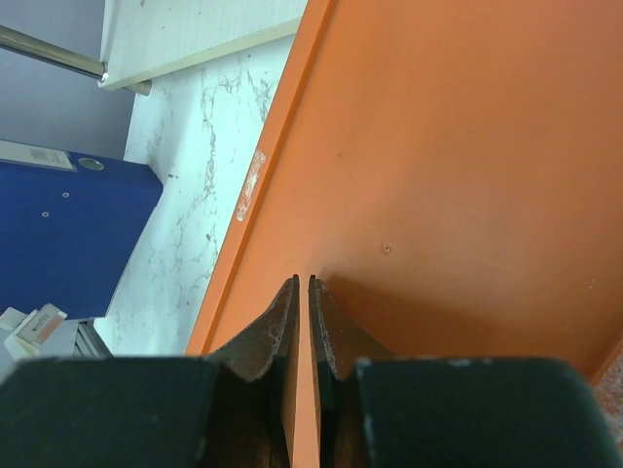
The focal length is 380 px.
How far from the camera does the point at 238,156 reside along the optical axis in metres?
0.43

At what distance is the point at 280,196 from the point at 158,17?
0.39m

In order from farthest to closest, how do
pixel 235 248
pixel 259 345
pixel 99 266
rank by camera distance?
pixel 99 266 > pixel 235 248 > pixel 259 345

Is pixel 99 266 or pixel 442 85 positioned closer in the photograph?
pixel 442 85

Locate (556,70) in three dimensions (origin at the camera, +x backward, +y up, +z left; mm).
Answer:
(-100, 44, -66)

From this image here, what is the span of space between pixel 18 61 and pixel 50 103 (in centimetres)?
6.4

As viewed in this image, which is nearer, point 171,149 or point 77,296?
point 171,149

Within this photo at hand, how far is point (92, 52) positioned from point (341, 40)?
0.59 meters

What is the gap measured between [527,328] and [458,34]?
90mm

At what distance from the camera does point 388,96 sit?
13.4 centimetres

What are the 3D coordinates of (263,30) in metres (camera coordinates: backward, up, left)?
(-0.309, 0.167, 0.038)

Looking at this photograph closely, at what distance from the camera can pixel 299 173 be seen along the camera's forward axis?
0.16 metres

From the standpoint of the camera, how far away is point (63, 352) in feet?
2.46

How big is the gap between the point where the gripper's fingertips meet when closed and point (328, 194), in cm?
3.8

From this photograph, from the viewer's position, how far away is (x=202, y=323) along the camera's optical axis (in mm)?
198

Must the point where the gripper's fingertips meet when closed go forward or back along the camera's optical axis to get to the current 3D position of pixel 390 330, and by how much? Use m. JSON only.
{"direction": "back", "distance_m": 0.021}

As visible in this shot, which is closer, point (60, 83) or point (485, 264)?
point (485, 264)

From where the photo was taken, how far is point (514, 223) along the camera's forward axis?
0.340 feet

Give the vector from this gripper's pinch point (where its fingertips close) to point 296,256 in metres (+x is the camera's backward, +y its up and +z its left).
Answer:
(-0.012, 0.011, 0.004)

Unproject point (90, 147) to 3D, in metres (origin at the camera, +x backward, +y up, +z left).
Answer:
(-0.640, 0.148, 0.373)

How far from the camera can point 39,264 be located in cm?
50.5

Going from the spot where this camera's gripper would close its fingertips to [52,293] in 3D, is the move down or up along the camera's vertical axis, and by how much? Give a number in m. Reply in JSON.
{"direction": "down", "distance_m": 0.066}

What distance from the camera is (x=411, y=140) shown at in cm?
12.8

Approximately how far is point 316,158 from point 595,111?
3.63 inches

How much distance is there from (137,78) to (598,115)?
20.06 inches

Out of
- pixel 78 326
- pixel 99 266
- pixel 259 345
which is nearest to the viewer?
pixel 259 345

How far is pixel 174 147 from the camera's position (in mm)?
525
